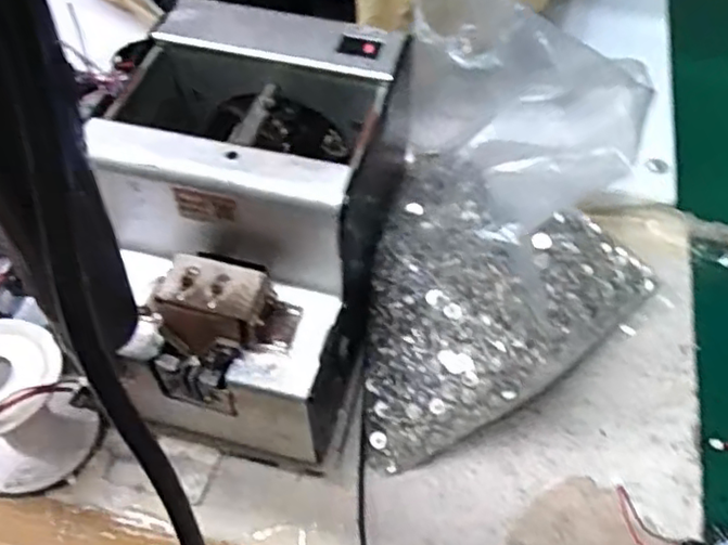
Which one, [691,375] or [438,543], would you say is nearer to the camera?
[438,543]

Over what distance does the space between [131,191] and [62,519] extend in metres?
0.168

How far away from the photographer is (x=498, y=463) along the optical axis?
0.373 m

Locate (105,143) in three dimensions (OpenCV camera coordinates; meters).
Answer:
(-0.113, -0.057, 0.313)

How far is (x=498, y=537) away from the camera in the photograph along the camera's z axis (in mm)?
349

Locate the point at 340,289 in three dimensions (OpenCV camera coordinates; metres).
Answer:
(-0.011, 0.008, 0.336)

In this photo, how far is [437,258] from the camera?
0.370 metres

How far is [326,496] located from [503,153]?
0.643 feet

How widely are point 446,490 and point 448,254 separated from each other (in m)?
0.122

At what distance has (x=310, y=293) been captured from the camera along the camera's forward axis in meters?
0.338

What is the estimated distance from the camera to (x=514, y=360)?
34.5 cm

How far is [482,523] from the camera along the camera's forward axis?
1.159ft

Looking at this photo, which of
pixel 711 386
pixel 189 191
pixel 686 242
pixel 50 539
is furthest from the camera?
pixel 686 242

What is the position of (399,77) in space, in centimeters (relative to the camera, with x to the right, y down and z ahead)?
(1.7, -9.4, 33.9)

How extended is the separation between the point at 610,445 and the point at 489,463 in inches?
2.62

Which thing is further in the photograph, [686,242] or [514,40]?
[686,242]

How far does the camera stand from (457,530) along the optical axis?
1.153ft

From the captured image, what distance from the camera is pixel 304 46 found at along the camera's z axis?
34.6 centimetres

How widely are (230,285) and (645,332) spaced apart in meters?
0.257

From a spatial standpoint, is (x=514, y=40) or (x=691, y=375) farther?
(x=691, y=375)

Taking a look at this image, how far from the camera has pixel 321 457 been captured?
0.371m

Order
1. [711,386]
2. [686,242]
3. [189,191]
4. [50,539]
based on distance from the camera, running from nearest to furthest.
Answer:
[189,191] → [50,539] → [711,386] → [686,242]

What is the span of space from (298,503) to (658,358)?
22.2 centimetres
